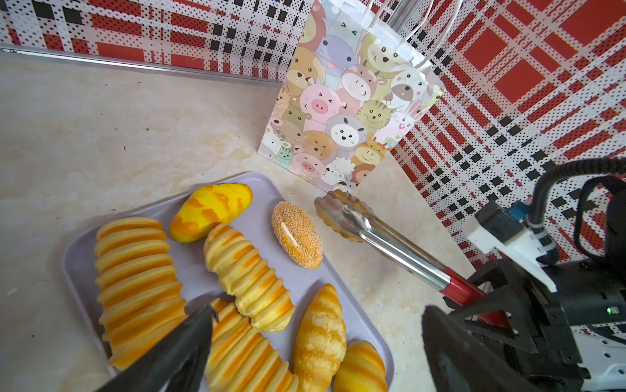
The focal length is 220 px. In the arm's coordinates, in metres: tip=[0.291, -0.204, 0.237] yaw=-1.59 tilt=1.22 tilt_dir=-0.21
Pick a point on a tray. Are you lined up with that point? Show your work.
Tray: at (303, 281)
Where the gripper would land if lowered straight down: (228, 364)
Offset right in the picture ≈ 0.097 m
Offset up in the picture ≈ 0.107 m
Picture right, in the arm's axes = (cos(yaw), sin(yaw)) = (cos(-1.59), sin(-1.59)) = (-0.019, -1.000)
Picture up, in the arm's axes = (-sin(yaw), cos(yaw)) = (1.000, -0.019)
Move = offset right × picture right + offset up × picture up = 0.097 × (-0.019, -1.000) + 0.107 × (1.000, -0.019) = (0.105, -0.099) m
Target = tip + move = (0.291, -0.204) + (0.105, -0.099) = (0.396, -0.303) m
Length of the move = √(0.105² + (-0.099)²) = 0.144 m
Lined up (within 0.02 m)? 0.144 ≥ 0.02, so no
